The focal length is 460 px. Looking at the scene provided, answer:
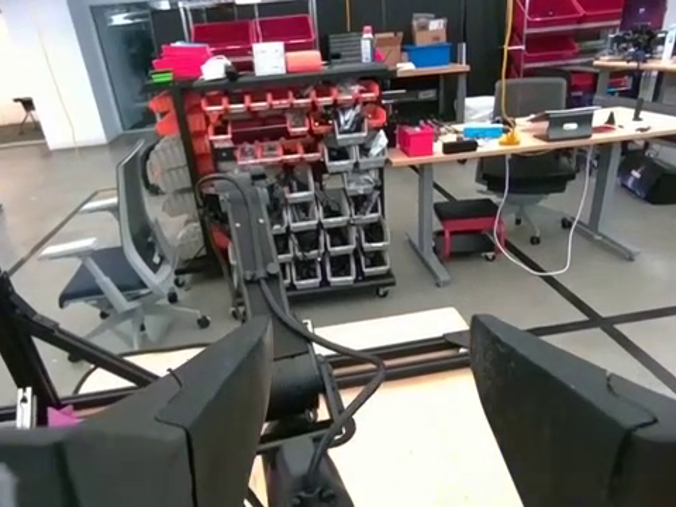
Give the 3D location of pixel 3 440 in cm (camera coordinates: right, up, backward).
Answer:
(-2.6, -1.4, -3.4)

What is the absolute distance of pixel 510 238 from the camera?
323.8 cm

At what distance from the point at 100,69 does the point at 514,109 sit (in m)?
4.929

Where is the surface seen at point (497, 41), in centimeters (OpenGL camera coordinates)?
(179.2, 238.1, -514.2)

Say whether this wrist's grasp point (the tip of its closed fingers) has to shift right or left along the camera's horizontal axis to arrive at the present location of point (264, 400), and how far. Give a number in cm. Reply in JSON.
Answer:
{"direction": "left", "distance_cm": 2.3}

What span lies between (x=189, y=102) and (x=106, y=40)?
3.990 meters

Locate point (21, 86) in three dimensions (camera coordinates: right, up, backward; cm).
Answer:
(-390.0, 205.9, -547.1)

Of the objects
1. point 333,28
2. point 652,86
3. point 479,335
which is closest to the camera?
point 479,335

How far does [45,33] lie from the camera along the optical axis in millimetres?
5113

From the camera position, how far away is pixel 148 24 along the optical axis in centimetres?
542.0

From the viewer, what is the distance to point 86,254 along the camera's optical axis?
1.981 meters

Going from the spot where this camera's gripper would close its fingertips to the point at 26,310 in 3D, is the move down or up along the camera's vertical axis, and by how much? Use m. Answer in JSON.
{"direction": "down", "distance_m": 0.063}

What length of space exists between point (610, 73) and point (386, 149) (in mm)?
3108

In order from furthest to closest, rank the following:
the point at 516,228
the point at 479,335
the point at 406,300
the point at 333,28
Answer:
the point at 333,28 → the point at 516,228 → the point at 406,300 → the point at 479,335

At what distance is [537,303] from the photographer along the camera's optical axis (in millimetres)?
2486

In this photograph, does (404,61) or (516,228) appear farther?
(404,61)

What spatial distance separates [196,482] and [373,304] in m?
2.533

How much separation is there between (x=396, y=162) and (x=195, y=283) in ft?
4.809

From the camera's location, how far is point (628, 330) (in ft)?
7.269

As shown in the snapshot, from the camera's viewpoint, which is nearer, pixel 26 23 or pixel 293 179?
pixel 293 179

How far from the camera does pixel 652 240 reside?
3.085 metres

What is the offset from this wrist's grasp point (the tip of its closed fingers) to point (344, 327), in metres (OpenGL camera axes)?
(0.005, -0.132, -0.826)

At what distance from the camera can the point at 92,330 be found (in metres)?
2.442

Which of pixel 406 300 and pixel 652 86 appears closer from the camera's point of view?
pixel 406 300

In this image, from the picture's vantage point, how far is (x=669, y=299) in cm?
244.0

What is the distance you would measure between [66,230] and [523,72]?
16.170 feet

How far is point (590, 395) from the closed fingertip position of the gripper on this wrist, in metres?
0.052
